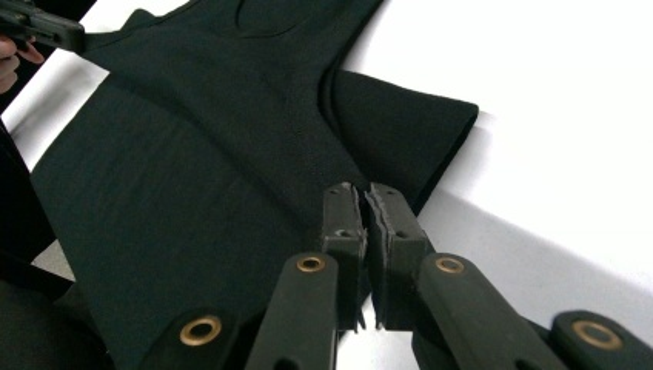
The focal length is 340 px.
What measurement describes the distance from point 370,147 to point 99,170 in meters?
0.245

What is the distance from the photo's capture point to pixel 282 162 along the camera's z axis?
188 mm

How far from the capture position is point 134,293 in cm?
20.1

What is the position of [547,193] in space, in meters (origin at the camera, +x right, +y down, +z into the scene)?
(0.080, 0.003, 0.121)

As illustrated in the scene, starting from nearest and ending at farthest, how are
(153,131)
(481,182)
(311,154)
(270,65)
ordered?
(481,182), (311,154), (270,65), (153,131)

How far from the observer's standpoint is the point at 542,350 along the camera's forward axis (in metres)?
0.048

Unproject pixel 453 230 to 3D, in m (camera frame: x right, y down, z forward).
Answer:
(0.050, 0.018, 0.131)

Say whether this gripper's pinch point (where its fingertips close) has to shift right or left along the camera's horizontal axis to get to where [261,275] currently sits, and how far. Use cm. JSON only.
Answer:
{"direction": "left", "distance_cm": 4.1}

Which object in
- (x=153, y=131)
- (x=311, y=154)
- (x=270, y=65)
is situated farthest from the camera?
(x=153, y=131)

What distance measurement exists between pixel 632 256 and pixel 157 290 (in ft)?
0.708

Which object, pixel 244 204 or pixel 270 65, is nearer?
pixel 244 204

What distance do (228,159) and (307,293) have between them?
0.534ft

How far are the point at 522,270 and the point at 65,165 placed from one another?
37.9 centimetres

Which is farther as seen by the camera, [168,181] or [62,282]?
[62,282]

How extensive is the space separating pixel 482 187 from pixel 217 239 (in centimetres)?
13.8

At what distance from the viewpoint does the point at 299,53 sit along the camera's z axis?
22.2 cm

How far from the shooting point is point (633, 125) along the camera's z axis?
11.7cm

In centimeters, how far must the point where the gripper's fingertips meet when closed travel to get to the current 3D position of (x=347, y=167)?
5.3

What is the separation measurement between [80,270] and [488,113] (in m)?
0.281

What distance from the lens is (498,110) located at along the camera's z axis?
0.142 m

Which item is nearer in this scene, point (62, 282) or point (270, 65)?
point (270, 65)

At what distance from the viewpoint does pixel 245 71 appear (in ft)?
0.772

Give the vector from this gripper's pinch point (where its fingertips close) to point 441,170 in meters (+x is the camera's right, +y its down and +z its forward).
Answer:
(0.038, -0.012, 0.024)

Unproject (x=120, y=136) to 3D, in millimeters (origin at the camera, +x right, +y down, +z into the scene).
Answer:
(-179, -42, 290)

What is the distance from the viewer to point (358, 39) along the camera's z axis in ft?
0.661

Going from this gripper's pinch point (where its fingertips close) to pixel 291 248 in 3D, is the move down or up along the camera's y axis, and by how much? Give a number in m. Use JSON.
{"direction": "down", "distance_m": 0.025}

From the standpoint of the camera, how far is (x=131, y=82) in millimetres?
316
